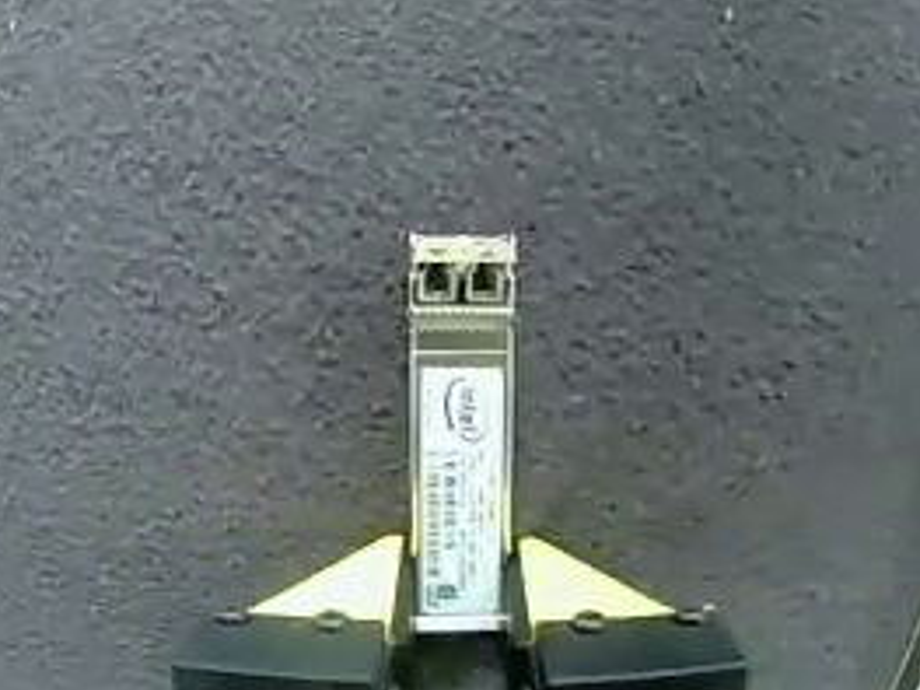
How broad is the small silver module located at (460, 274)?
Roughly 1.4 cm.

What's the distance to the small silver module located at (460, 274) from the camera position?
It's 10.0 cm away.

